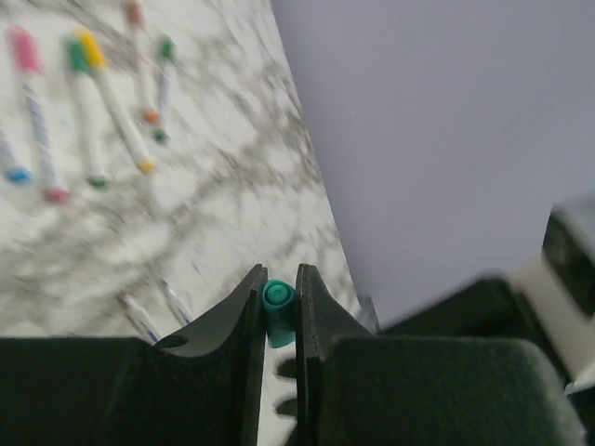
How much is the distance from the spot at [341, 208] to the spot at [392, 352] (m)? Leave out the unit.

0.725

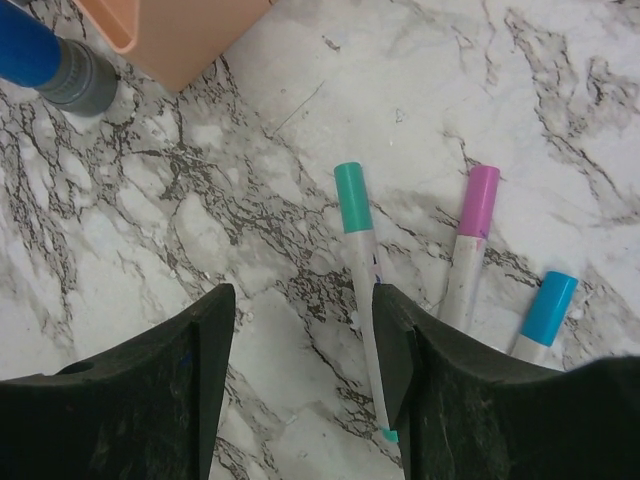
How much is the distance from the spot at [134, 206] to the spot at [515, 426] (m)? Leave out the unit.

0.191

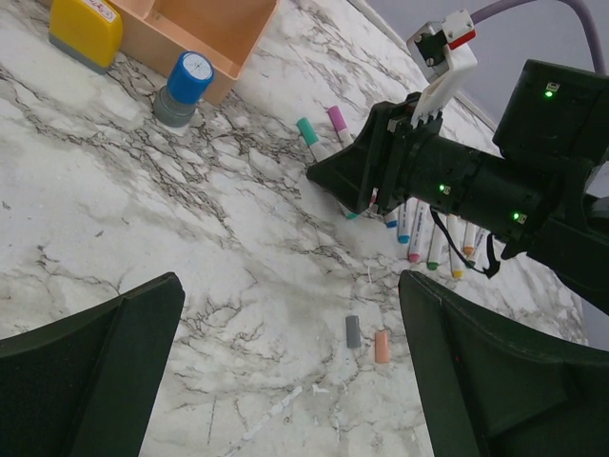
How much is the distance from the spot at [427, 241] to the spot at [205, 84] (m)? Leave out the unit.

0.338

